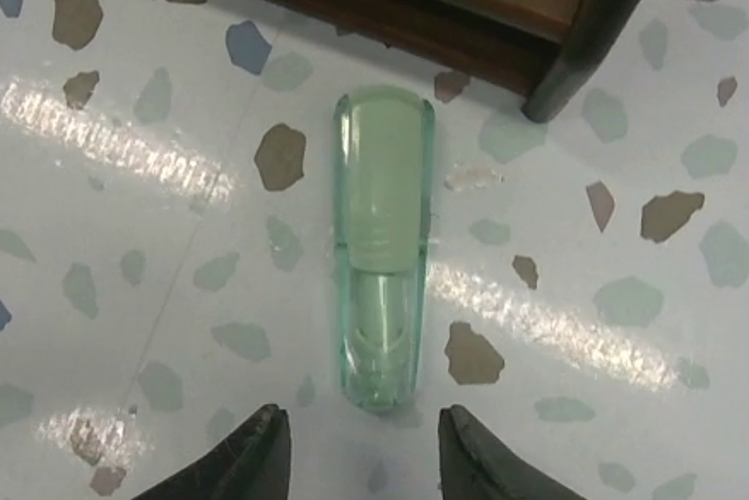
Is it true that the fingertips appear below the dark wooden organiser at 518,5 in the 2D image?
yes
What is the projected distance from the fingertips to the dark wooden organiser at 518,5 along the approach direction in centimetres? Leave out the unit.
6.7
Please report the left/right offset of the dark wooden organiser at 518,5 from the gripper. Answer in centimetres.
right by 3.4
